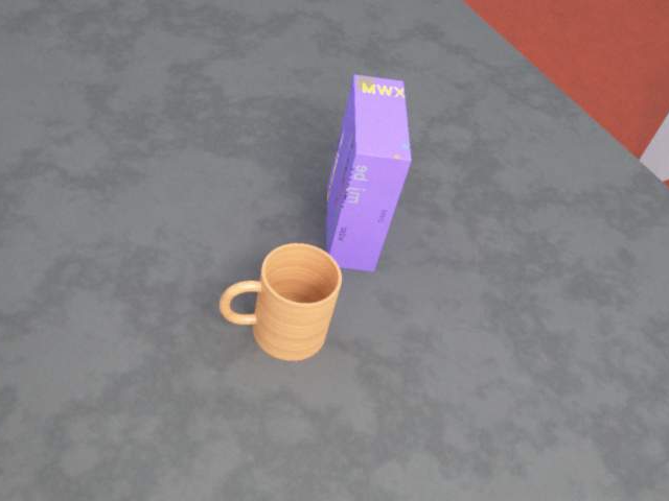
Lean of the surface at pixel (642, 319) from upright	90°
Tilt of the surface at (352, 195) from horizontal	90°
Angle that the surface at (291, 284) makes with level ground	90°
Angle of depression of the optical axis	48°
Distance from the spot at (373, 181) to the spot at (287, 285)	13.7 centimetres
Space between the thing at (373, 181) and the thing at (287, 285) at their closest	6.0 centimetres
